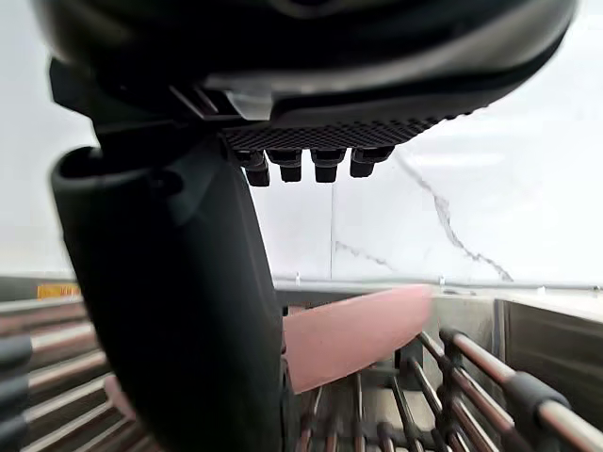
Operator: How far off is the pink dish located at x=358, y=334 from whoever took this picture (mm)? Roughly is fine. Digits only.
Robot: 169
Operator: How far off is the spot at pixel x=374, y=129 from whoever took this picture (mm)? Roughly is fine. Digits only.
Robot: 70
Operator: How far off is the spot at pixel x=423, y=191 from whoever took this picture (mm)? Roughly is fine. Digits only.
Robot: 418
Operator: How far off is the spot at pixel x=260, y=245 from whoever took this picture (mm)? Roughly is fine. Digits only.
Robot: 81
